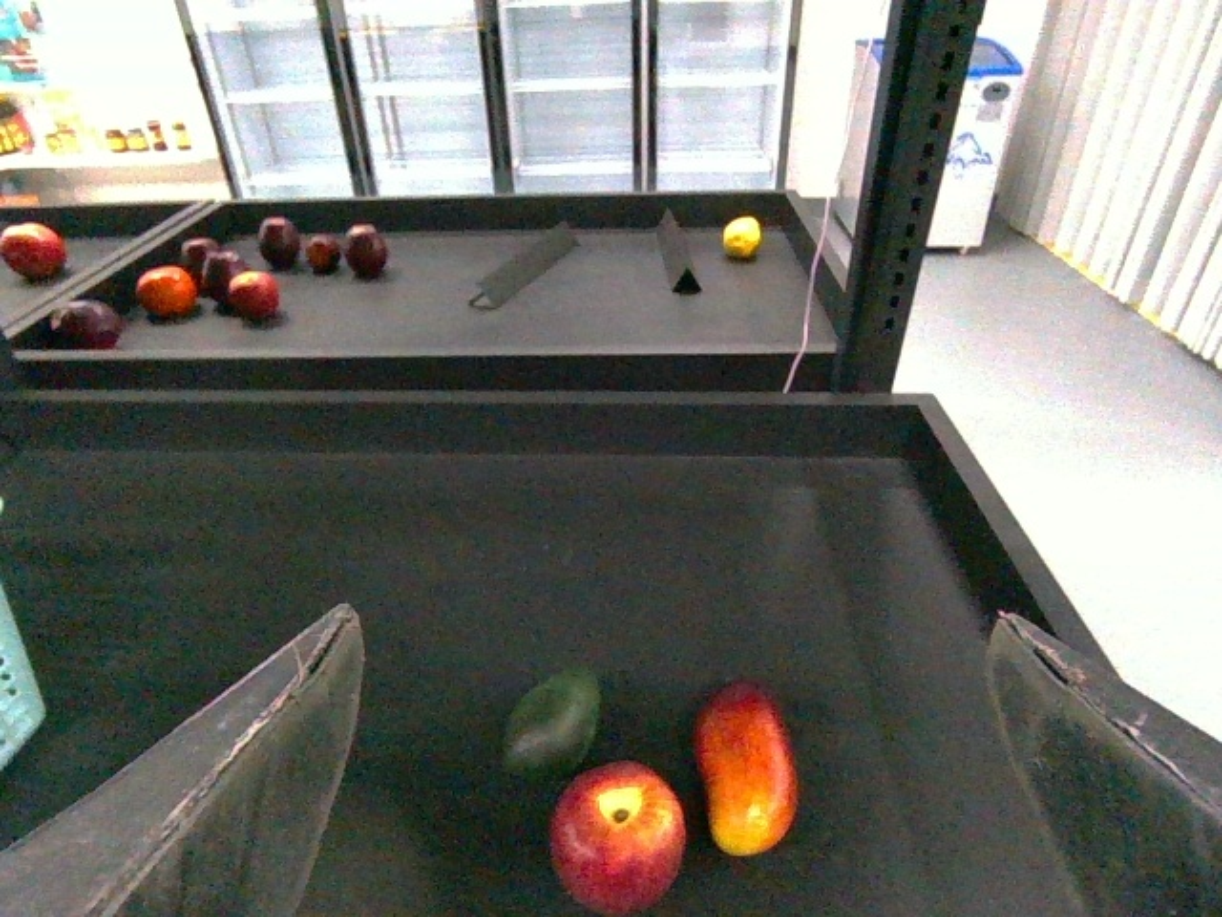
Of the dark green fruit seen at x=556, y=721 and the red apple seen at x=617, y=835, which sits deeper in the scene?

the dark green fruit

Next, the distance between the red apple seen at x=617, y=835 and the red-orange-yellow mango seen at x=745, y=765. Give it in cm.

9.8 centimetres

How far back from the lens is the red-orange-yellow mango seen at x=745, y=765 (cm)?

48.5 centimetres

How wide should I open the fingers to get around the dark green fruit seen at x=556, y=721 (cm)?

6.2 centimetres

